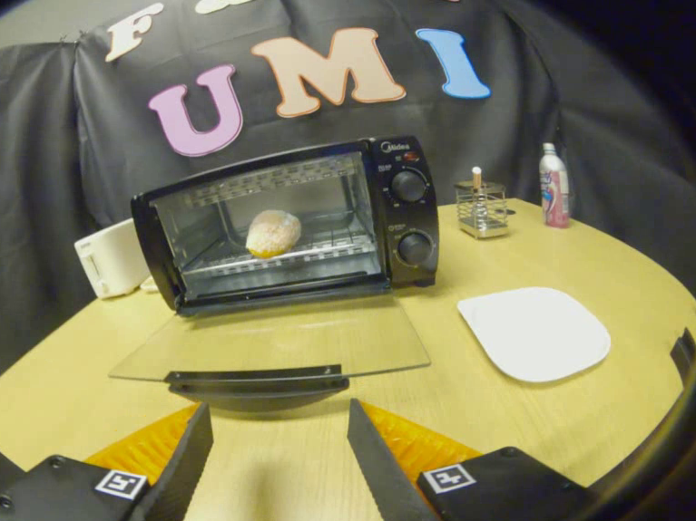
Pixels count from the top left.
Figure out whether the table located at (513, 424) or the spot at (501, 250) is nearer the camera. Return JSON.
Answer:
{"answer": "table located at (513, 424)"}
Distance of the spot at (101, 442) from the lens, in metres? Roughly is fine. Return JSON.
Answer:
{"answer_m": 0.14}
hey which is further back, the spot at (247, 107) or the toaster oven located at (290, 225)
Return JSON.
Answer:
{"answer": "spot at (247, 107)"}
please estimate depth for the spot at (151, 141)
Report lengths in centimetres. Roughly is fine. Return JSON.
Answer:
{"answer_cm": 69}
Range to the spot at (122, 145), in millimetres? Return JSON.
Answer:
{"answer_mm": 674}
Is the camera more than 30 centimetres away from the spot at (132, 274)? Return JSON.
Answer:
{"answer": true}
